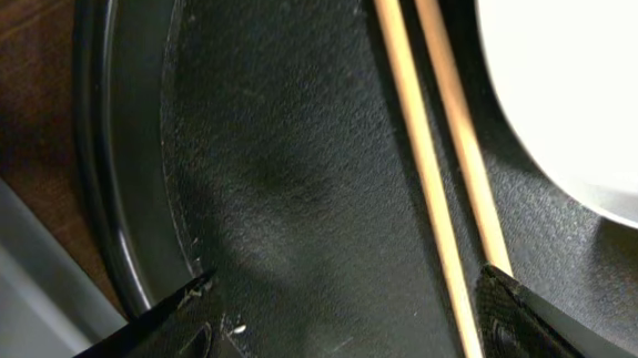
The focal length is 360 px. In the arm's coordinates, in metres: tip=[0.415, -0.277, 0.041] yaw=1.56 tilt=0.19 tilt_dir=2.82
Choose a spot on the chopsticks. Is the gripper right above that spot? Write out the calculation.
Chopsticks: pixel (432, 159)
Where the gripper would land: (345, 217)
Offset right in the image ≈ 0.030 m
Offset up in the image ≈ 0.024 m
Image right, in the arm's axes = (cos(yaw), sin(yaw)) = (cos(1.56), sin(1.56)) = (0.011, 1.000)
Image up, in the arm's axes = (-sin(yaw), cos(yaw)) = (-1.000, 0.011)
Move = offset right × image right + offset up × image up = 0.030 × (0.011, 1.000) + 0.024 × (-1.000, 0.011) = (-0.024, 0.030) m
New position = tip + move = (0.415, -0.277) + (-0.024, 0.030) = (0.391, -0.247) m
Distance to move = √((-0.024)² + 0.030²) = 0.038 m
Lined up (within 0.02 m)? 0.038 ≥ 0.02, so no
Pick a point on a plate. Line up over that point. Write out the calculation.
Plate: pixel (597, 70)
Where the gripper would land: (345, 217)
Offset right in the image ≈ 0.086 m
Offset up in the image ≈ 0.055 m
Image right, in the arm's axes = (cos(yaw), sin(yaw)) = (cos(1.56), sin(1.56)) = (0.011, 1.000)
Image up, in the arm's axes = (-sin(yaw), cos(yaw)) = (-1.000, 0.011)
Move = offset right × image right + offset up × image up = 0.086 × (0.011, 1.000) + 0.055 × (-1.000, 0.011) = (-0.054, 0.087) m
New position = tip + move = (0.415, -0.277) + (-0.054, 0.087) = (0.361, -0.190) m
Distance to move = √((-0.054)² + 0.087²) = 0.102 m
Lined up before moving (within 0.02 m)? 0.102 ≥ 0.02, so no
